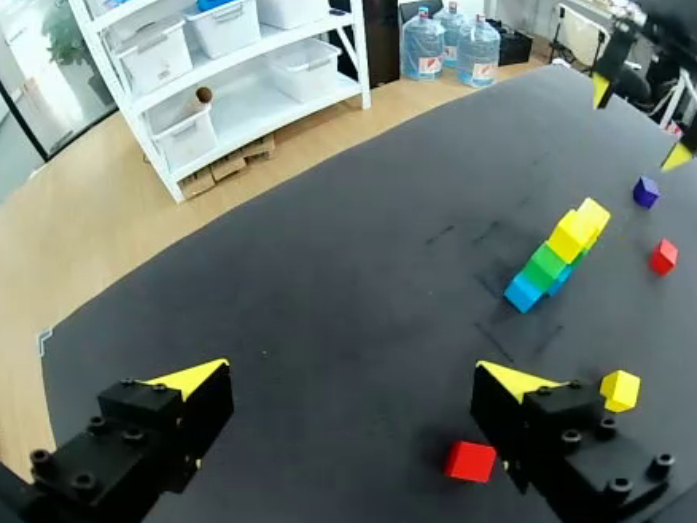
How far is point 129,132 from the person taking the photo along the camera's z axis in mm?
1911

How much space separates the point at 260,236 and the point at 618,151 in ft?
1.92

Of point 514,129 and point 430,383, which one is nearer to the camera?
point 430,383

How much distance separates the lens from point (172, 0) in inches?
41.20

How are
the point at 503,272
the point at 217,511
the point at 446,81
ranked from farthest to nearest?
the point at 446,81 → the point at 503,272 → the point at 217,511

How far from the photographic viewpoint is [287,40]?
1180 millimetres

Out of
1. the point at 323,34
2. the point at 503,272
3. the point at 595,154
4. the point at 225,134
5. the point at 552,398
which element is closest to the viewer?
the point at 552,398

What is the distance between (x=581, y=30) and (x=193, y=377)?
2227 millimetres

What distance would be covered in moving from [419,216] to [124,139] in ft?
7.83

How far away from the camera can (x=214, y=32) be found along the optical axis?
995mm

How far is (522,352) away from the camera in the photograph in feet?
0.91

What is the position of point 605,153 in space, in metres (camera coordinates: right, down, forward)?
(0.424, -0.172, 0.410)

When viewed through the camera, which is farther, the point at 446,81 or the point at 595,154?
the point at 446,81

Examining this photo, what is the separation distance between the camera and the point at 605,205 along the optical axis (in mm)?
355

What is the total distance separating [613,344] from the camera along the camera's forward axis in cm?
26.1

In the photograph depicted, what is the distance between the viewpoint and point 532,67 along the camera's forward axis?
189.0 cm

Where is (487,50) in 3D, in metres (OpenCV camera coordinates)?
(0.814, -1.221, 1.541)

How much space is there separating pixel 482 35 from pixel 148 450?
211.5 cm

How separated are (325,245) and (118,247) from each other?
57.51 inches

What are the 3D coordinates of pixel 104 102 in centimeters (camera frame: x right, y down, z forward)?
(-211.4, -133.2, 206.8)

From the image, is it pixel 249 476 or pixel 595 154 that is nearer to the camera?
pixel 249 476

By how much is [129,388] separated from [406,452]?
0.24m

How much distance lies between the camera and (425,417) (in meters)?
0.26
